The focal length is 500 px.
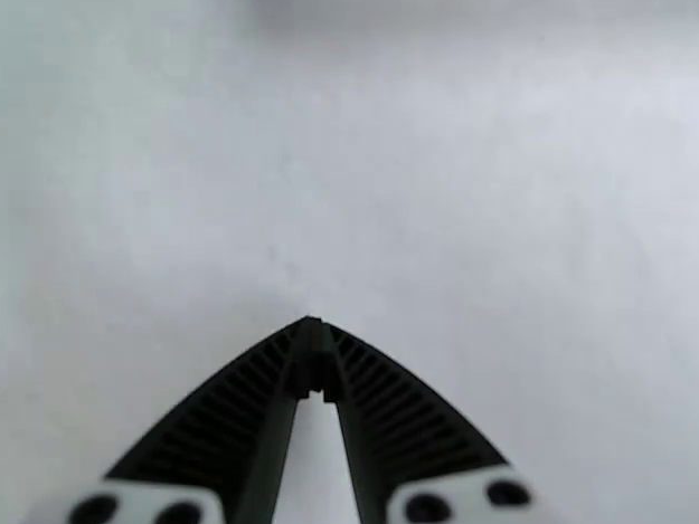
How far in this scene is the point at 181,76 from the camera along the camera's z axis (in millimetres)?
144

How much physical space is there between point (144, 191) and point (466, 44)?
10.0 centimetres

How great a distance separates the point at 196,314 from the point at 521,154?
101 mm

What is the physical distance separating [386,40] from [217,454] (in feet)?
0.383

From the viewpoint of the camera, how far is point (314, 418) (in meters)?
0.137

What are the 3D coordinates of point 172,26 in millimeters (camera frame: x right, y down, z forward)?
(-50, -67, 145)

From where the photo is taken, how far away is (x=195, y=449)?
0.290 feet

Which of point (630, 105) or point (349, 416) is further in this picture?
point (630, 105)

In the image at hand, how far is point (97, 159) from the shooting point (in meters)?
0.142

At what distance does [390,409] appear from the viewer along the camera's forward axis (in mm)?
99

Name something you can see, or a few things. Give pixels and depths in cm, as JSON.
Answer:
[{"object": "white tabletop", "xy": [492, 161], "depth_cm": 14.2}]

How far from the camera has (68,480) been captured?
0.136m

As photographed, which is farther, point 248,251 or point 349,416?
point 248,251

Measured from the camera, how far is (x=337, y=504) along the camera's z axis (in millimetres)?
136

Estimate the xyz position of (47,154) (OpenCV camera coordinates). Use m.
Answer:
(-0.085, -0.030, 0.142)

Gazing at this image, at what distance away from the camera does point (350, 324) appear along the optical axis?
0.456 feet

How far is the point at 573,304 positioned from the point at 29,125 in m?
0.160

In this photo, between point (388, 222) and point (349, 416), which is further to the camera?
point (388, 222)
